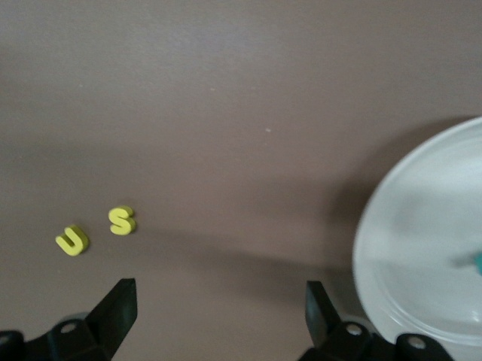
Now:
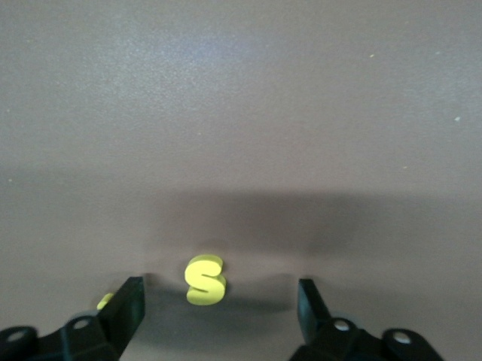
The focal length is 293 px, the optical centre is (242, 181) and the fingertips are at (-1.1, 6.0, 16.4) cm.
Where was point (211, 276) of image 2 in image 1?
[123, 218]
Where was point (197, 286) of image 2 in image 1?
[116, 223]
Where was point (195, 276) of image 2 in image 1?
[114, 217]
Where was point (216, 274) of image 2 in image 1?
[126, 217]
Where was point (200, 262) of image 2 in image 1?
[116, 209]
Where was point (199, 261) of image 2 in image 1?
[116, 208]
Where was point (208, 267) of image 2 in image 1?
[121, 212]
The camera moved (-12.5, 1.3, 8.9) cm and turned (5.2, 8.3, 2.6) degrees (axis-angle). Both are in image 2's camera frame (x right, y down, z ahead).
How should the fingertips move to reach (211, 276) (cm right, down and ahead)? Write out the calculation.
Same point in image 1: (123, 218)
Lens distortion: small
Corrected for the turn = (123, 218) rotated by (-5.2, -8.3, -2.6) degrees = (70, 256)
Shift in x = 70 - 211 = -141 px
Pixels from centre = 70 - 242 = -172 px
Depth = (focal length * move right - pixels from centre * move ahead) / shift = (293 * (-12.5) - (-172) * 8.9) / (-141) = (-3662.5 - (-1530.8)) / (-141) = -2131.7 / (-141) = 15.1 cm
Right of the camera = (x - centre x) * depth / focal length = (211 - 242) * 15.1 / 293 = -1.6 cm
Down from the camera = (y - centre y) * depth / focal length = (276 - 181) * 15.1 / 293 = 4.9 cm
From the fingertips = (right, down, depth) - fingertips = (-1.6, 4.9, 15.1) - (-1.1, 6.0, 16.4) = (-0.5, -1.1, -1.3) cm
Between the fingers? maybe
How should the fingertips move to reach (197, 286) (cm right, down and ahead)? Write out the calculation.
Same point in image 1: (116, 223)
Lens distortion: small
Corrected for the turn = (116, 223) rotated by (-5.2, -8.3, -2.6) degrees = (62, 262)
Shift in x = 62 - 197 = -135 px
Pixels from centre = 62 - 242 = -180 px
Depth = (focal length * move right - pixels from centre * move ahead) / shift = (293 * (-12.5) - (-180) * 8.9) / (-135) = (-3662.5 - (-1602)) / (-135) = -2060.5 / (-135) = 15.3 cm
Right of the camera = (x - centre x) * depth / focal length = (197 - 242) * 15.3 / 293 = -2.3 cm
Down from the camera = (y - centre y) * depth / focal length = (286 - 181) * 15.3 / 293 = 5.5 cm
From the fingertips = (right, down, depth) - fingertips = (-2.3, 5.5, 15.3) - (-1.1, 6.0, 16.4) = (-1.2, -0.5, -1.1) cm
Between the fingers? yes
